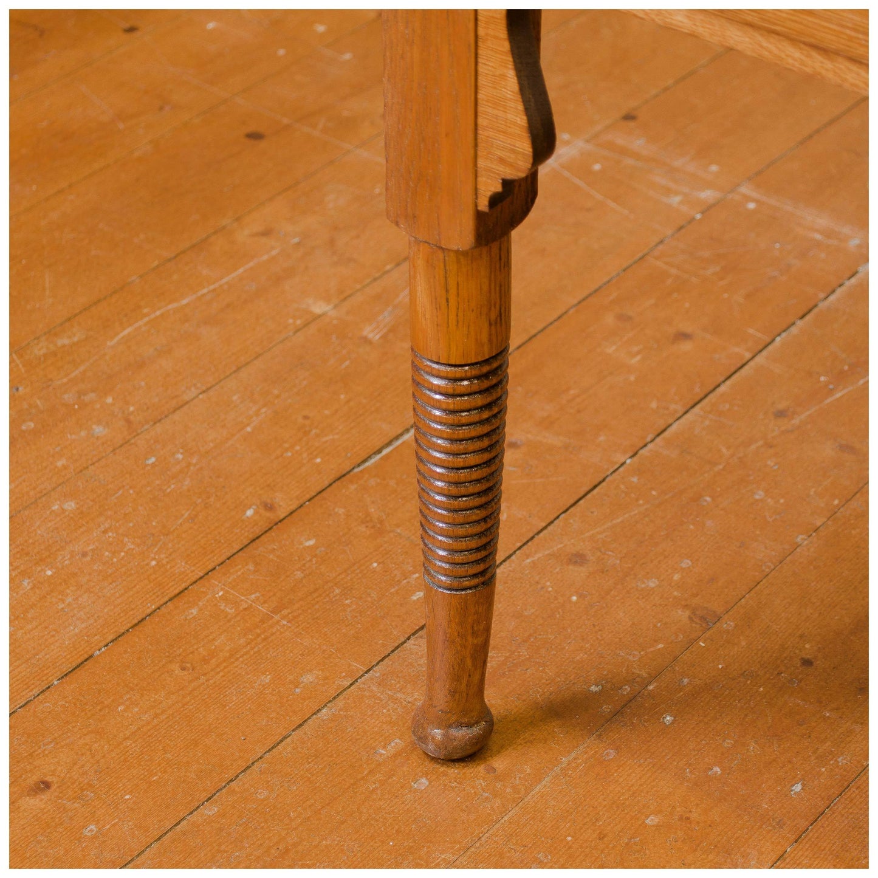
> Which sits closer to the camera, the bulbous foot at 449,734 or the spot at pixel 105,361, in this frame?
The bulbous foot at 449,734.
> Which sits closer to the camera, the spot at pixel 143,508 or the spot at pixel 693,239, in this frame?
The spot at pixel 143,508.
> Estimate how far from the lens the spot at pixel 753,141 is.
Roughly 135.8 cm from the viewpoint.
